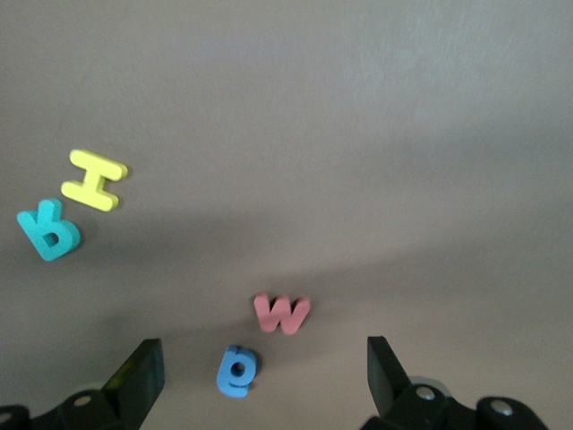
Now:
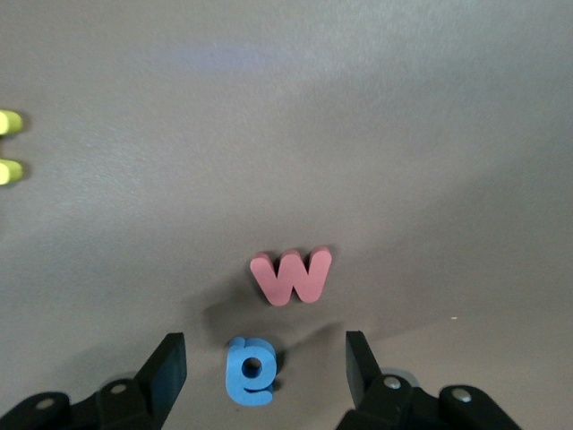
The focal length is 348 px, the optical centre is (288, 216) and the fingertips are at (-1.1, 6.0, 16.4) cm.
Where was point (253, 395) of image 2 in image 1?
[234, 389]
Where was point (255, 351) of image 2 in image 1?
[243, 358]
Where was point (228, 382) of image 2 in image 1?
[219, 376]
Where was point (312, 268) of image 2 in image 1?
[296, 311]
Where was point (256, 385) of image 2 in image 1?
[238, 382]
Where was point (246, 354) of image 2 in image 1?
[236, 359]
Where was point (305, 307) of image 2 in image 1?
[285, 337]
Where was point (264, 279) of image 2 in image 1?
[261, 310]
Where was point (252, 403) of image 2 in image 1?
[232, 395]
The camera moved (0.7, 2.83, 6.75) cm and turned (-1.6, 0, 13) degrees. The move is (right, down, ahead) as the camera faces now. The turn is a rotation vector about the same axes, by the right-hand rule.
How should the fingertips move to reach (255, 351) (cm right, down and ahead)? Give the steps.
Same point in image 1: (243, 358)
Lens distortion: small
Without the rotation = (243, 358) rotated by (1.6, 0, -13) degrees = (275, 353)
Disparity in x = 275 − 255 = 20 px
Pixels from centre = 275 − 288 = -13 px
Depth = (focal length × move right − pixels from centre × move ahead) ÷ disparity = (348 × 0.7 − (-13) × 6.75) ÷ 20 = (243.6 − (-87.75)) ÷ 20 = 331.35 ÷ 20 = 16.6 cm
Right of the camera = (x − centre x) × depth ÷ focal length = (255 − 288) × 16.6 ÷ 348 = -1.6 cm
Down from the camera = (y − centre y) × depth ÷ focal length = (351 − 216) × 16.6 ÷ 348 = 6.4 cm
Offset = (right, down, depth) − fingertips = (-1.6, 6.4, 16.6) − (-1.1, 6.0, 16.4) = (-0.5, 0.4, 0.2) cm
Between the fingers? yes
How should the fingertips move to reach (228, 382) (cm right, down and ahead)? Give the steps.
Same point in image 1: (219, 376)
Lens distortion: small
Without the rotation = (219, 376) rotated by (1.6, 0, -13) degrees = (256, 376)
Disparity in x = 256 − 228 = 28 px
Pixels from centre = 256 − 288 = -32 px
Depth = (focal length × move right − pixels from centre × move ahead) ÷ disparity = (348 × 0.7 − (-32) × 6.75) ÷ 28 = (243.6 − (-216)) ÷ 28 = 459.6 ÷ 28 = 16.4 cm
Right of the camera = (x − centre x) × depth ÷ focal length = (228 − 288) × 16.4 ÷ 348 = -2.8 cm
Down from the camera = (y − centre y) × depth ÷ focal length = (382 − 216) × 16.4 ÷ 348 = 7.8 cm
Offset = (right, down, depth) − fingertips = (-2.8, 7.8, 16.4) − (-1.1, 6.0, 16.4) = (-1.7, 1.8, 0.0) cm
Between the fingers? no
